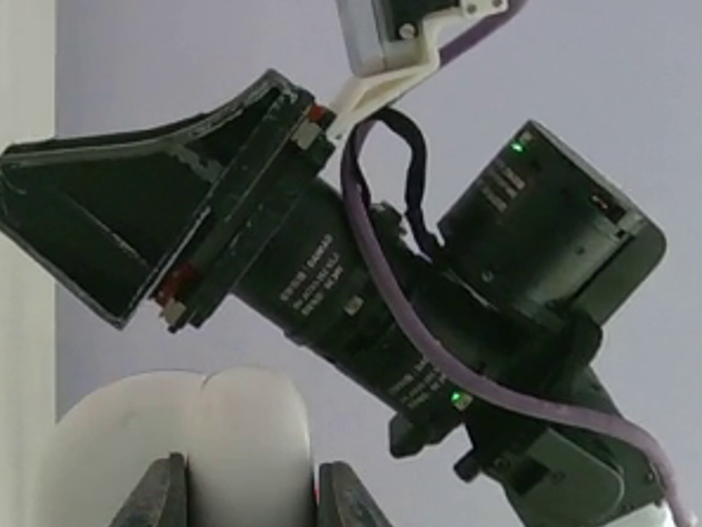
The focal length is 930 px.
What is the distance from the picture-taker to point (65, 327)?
0.81 metres

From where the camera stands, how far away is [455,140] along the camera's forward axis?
85.2cm

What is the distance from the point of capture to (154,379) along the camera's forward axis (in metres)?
0.16

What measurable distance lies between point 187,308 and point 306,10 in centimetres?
55.9

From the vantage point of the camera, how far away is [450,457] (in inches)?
33.35

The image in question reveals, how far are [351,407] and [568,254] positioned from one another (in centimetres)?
52.4

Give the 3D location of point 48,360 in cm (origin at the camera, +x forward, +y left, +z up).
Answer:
(73.4, 24.8, -7.9)

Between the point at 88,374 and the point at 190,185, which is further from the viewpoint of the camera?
the point at 88,374

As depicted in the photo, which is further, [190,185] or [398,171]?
[398,171]

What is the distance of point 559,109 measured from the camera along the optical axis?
0.86 meters

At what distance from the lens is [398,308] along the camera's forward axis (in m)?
0.33

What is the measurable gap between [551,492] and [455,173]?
514 millimetres

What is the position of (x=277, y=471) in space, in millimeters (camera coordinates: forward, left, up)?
(135, 11, -31)

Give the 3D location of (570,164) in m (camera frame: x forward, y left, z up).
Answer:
(0.332, -0.075, 0.033)

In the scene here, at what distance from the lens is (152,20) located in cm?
82.1

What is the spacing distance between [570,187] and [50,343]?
51.7cm

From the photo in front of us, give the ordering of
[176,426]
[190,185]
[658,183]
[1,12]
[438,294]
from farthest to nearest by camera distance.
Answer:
[658,183]
[1,12]
[438,294]
[190,185]
[176,426]

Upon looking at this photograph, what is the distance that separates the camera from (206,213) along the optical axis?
1.027ft

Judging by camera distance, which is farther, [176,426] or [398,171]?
[398,171]

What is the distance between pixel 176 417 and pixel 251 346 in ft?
2.24

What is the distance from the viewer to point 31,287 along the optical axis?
0.66 meters

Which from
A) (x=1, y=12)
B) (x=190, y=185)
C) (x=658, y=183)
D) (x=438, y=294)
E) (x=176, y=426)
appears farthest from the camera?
(x=658, y=183)

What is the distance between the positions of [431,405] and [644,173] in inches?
22.61
